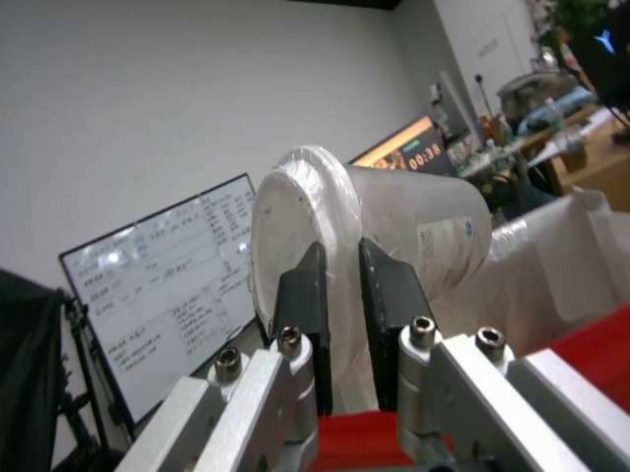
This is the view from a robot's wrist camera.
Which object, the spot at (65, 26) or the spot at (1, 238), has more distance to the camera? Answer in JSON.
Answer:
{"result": "spot at (65, 26)"}
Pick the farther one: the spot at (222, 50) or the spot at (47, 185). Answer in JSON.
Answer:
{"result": "spot at (222, 50)"}
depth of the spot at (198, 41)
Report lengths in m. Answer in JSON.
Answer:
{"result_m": 2.75}
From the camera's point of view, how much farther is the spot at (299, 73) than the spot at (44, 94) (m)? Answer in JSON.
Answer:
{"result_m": 1.58}
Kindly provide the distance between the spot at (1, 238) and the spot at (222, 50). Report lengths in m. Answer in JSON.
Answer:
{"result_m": 1.95}
